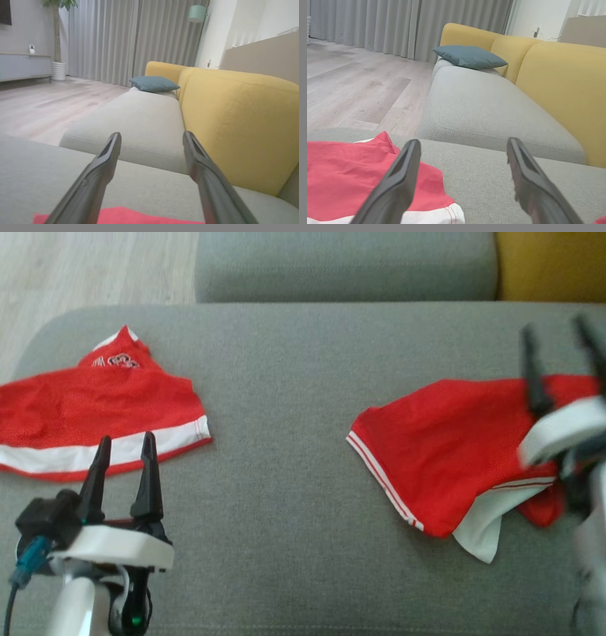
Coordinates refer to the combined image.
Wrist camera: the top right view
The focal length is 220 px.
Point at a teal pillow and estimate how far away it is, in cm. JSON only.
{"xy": [469, 57], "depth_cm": 170.4}
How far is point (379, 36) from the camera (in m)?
3.494
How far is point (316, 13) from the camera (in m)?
3.312
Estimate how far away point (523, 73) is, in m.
1.572
